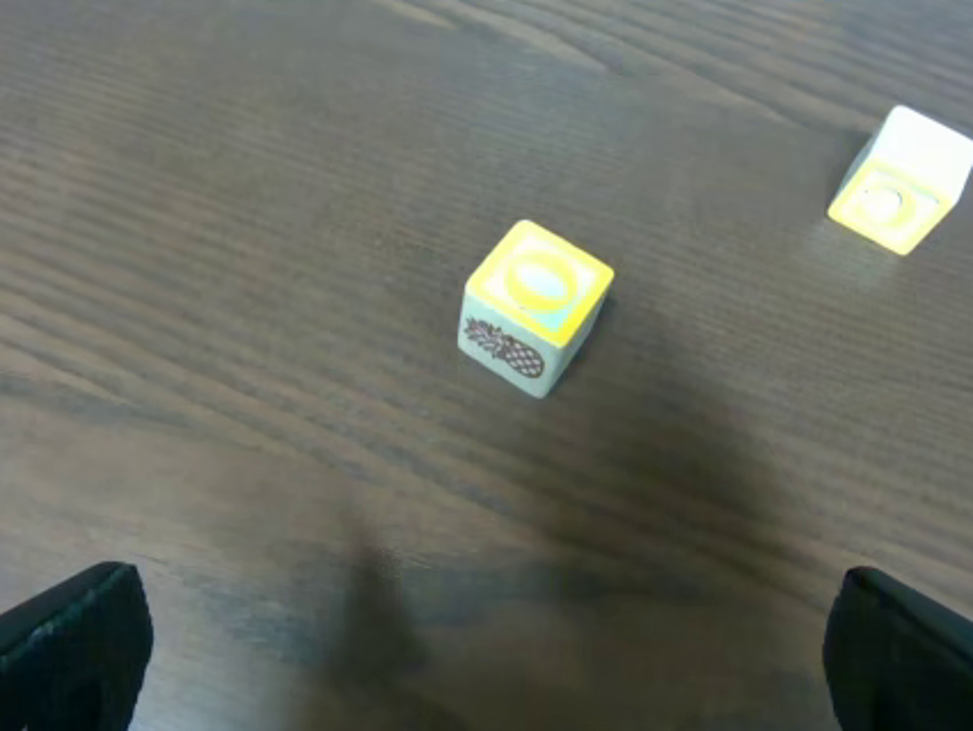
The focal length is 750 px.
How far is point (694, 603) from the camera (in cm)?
18.5
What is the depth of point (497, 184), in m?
0.25
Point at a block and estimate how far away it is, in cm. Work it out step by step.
Location: (539, 283)
Edge pixels: (491, 368), (566, 242)
Span in pixels = √((566 − 491)² + (368 − 242)²) = 147 px
True span ≈ 4.0 cm
Depth = focal length × true span ÷ span in pixels = 750 × 4.0 ÷ 147 = 20.4 cm
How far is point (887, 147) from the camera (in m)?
0.23
